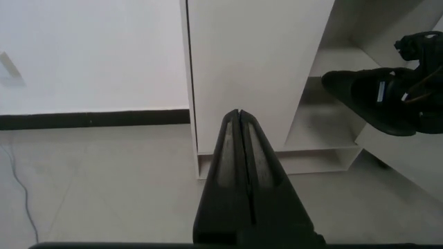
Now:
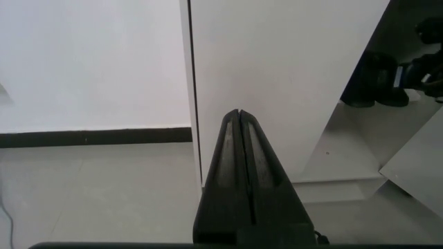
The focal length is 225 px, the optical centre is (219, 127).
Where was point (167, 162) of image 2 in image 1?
[166, 140]
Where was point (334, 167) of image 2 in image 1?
[314, 137]
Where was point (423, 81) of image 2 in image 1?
moved
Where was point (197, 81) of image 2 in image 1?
[194, 50]
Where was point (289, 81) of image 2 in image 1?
[267, 50]
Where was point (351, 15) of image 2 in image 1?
out of view
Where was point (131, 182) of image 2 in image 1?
[134, 158]
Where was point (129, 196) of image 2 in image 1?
[133, 170]
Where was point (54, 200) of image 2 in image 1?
[64, 174]
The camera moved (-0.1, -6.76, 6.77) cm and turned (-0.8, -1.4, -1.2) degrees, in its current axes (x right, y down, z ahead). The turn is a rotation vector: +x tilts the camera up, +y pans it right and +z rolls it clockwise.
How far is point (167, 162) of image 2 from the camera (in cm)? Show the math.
Same point in image 1: (166, 140)
Lens distortion: small
With the camera's turn undone = (166, 140) rotated by (0.8, 1.4, 1.2) degrees = (172, 136)
Parallax in y = 136 - 162 = -26 px
Pixels from centre = 136 - 127 = 9 px
Depth = (focal length * move down - pixels from centre * move ahead) / parallax = (225 * (-6.76) - 9 * 6.77) / (-26) = (-1521 - 60.93) / (-26) = -1581.93 / (-26) = 60.8 cm
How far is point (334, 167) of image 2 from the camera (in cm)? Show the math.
Same point in image 1: (314, 137)
Lens distortion: small
With the camera's turn undone = (314, 137) rotated by (0.8, 1.4, 1.2) degrees = (320, 136)
Parallax in y = 136 - 167 = -31 px
Pixels from centre = 136 - 127 = 9 px
Depth = (focal length * move down - pixels from centre * move ahead) / parallax = (225 * (-6.76) - 9 * 6.77) / (-31) = (-1521 - 60.93) / (-31) = -1581.93 / (-31) = 51.0 cm
